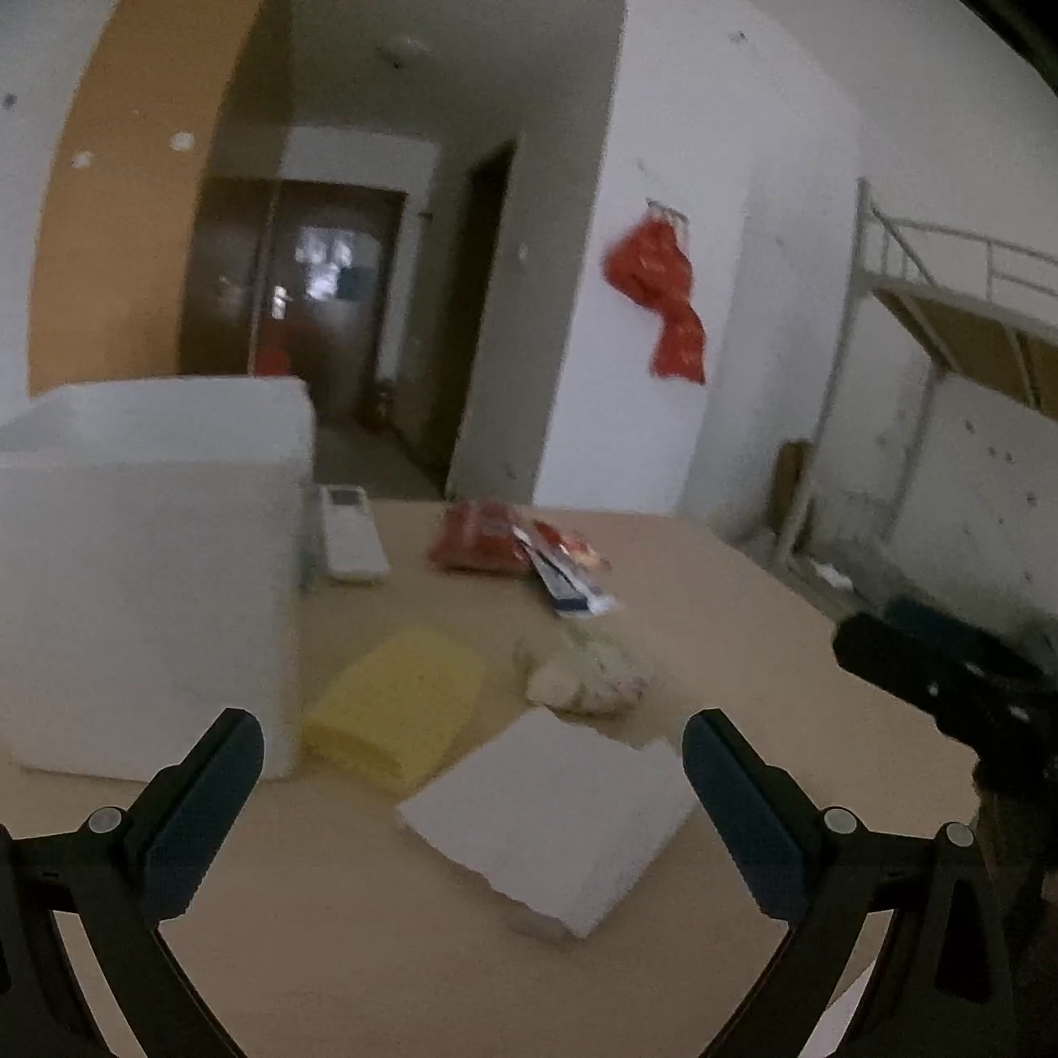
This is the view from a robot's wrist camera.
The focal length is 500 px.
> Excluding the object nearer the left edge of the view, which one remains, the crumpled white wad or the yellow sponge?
The crumpled white wad.
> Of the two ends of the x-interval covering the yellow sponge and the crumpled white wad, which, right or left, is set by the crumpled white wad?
Right.
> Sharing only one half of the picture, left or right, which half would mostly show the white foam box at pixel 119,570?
Left.
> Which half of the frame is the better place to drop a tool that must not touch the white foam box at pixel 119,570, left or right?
Right.
